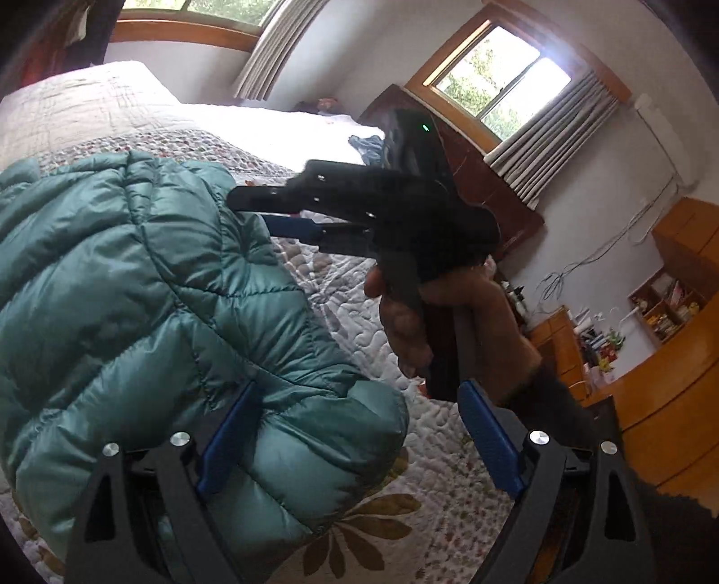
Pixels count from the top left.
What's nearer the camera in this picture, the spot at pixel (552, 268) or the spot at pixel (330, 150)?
The spot at pixel (330, 150).
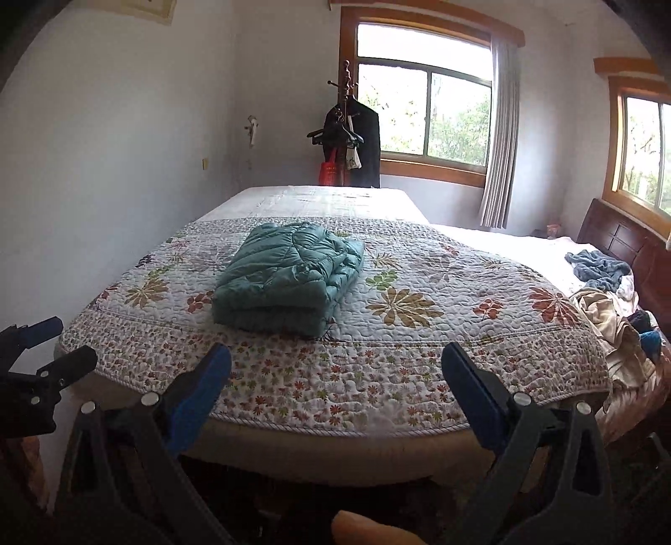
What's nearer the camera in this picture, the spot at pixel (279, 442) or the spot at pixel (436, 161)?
The spot at pixel (279, 442).
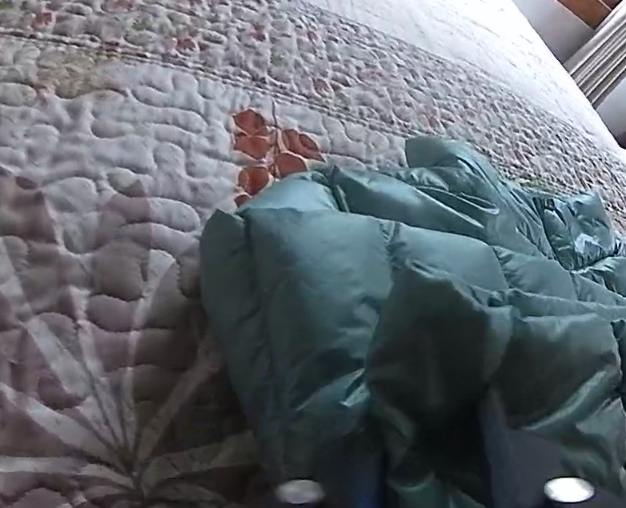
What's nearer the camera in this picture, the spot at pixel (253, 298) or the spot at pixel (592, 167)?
The spot at pixel (253, 298).
